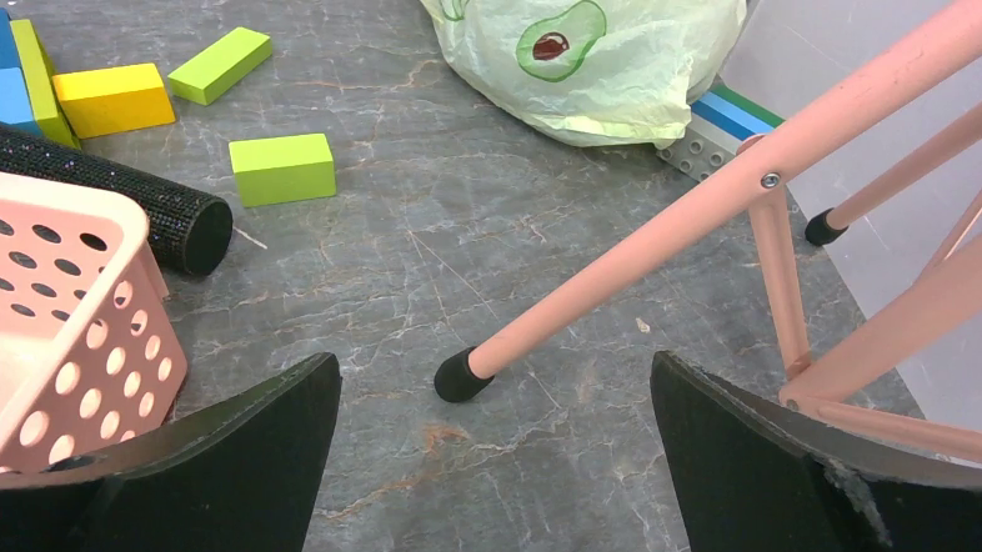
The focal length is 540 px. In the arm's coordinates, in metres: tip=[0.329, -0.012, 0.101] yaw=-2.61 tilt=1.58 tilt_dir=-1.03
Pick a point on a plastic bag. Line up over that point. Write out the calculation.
Plastic bag: pixel (592, 68)
Where the gripper would land: (455, 486)
Error right in the image: about 0.060 m
Error up in the image: about 0.228 m
Image right, in the arm's axes = (cos(yaw), sin(yaw)) = (cos(-2.61), sin(-2.61)) = (-0.862, -0.507)
Image up, in the arm's axes = (-sin(yaw), cos(yaw)) = (0.507, -0.862)
Move = error right * image right + error up * image up = 0.060 * (-0.862, -0.507) + 0.228 * (0.507, -0.862) = (0.064, -0.227) m
New position = tip + move = (0.329, -0.012) + (0.064, -0.227) = (0.393, -0.239) m
Length of the move = sqrt(0.064^2 + (-0.227)^2) = 0.236 m
Already lined up (within 0.02 m)? 0.236 >= 0.02, so no
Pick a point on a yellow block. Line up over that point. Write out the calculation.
Yellow block: pixel (114, 99)
Where the gripper would land: (455, 486)
Error right in the image: about -0.201 m
Error up in the image: about 0.188 m
Image right, in the arm's axes = (cos(yaw), sin(yaw)) = (cos(-2.61), sin(-2.61)) = (-0.862, -0.507)
Image up, in the arm's axes = (-sin(yaw), cos(yaw)) = (0.507, -0.862)
Move = error right * image right + error up * image up = -0.201 * (-0.862, -0.507) + 0.188 * (0.507, -0.862) = (0.269, -0.060) m
New position = tip + move = (0.329, -0.012) + (0.269, -0.060) = (0.598, -0.072) m
Length of the move = sqrt(0.269^2 + (-0.060)^2) = 0.276 m
Already lined up (within 0.02 m)? 0.276 >= 0.02, so no
